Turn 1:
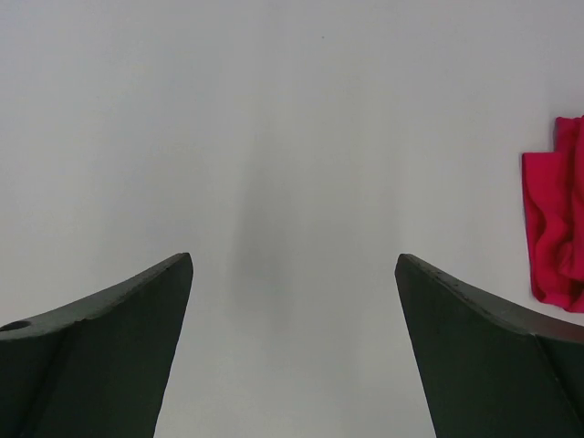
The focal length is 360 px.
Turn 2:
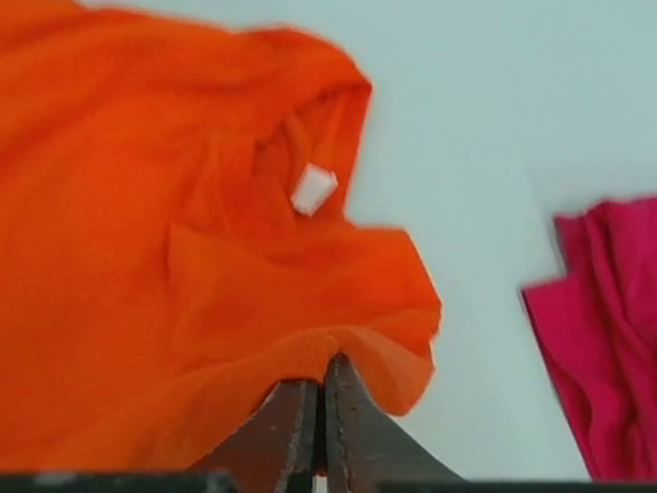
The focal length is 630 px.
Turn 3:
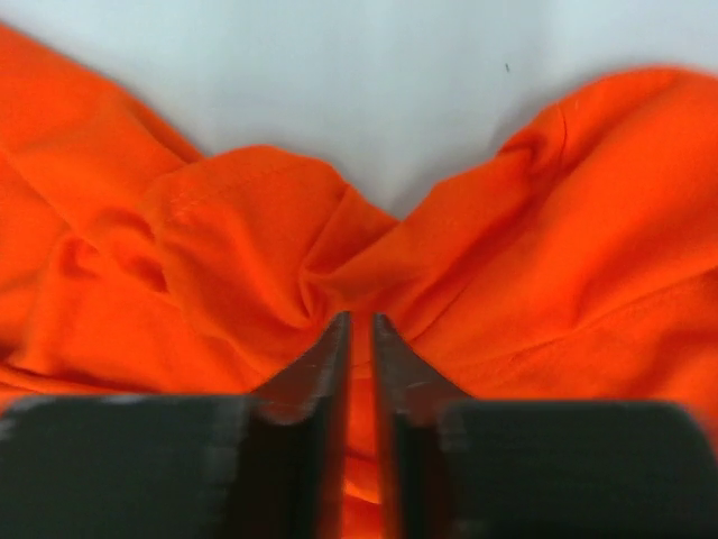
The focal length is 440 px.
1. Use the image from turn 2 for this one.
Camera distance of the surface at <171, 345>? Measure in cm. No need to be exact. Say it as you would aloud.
thirty-three centimetres
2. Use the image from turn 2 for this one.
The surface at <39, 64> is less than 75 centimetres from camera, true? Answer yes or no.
yes
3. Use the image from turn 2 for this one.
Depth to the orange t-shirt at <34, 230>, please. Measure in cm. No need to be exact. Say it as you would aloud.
thirty-five centimetres
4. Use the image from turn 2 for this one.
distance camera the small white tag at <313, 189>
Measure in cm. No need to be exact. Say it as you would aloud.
thirty-eight centimetres
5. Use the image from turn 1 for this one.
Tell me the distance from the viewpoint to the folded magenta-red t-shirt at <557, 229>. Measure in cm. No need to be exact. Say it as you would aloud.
thirty-four centimetres
